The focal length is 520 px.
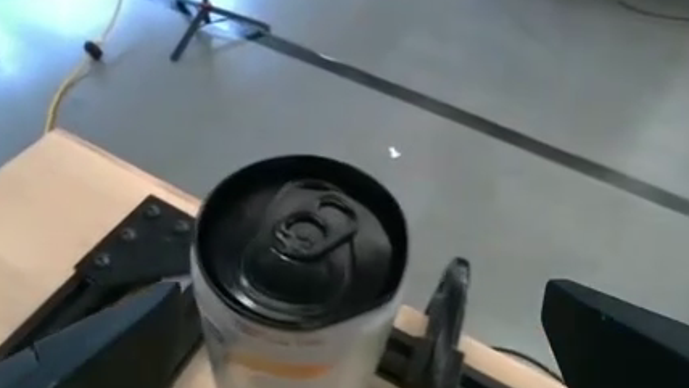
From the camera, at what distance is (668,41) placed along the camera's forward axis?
87.23 inches

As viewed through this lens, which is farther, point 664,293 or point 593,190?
point 593,190

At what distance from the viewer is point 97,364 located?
0.071 meters

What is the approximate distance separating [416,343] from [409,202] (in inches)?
49.09

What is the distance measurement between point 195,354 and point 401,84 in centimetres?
168.3

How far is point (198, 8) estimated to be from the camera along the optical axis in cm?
202.7

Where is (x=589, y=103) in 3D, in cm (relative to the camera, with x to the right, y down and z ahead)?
(86.1, -31.6, 188.3)

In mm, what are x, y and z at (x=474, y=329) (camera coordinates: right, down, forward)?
(308, 324, 1249)

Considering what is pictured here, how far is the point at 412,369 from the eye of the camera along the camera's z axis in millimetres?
254

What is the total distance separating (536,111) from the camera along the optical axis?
5.973 feet

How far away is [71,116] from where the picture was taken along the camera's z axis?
5.221ft

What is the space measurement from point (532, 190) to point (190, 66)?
1.196 meters

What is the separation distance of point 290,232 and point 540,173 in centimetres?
161.4

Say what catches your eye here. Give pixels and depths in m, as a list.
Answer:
- pale can [293,330]: 0.115 m

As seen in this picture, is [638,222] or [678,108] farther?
[678,108]

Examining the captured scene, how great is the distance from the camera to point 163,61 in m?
1.812

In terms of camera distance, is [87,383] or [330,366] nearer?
[87,383]

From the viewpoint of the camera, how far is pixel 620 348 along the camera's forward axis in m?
0.084
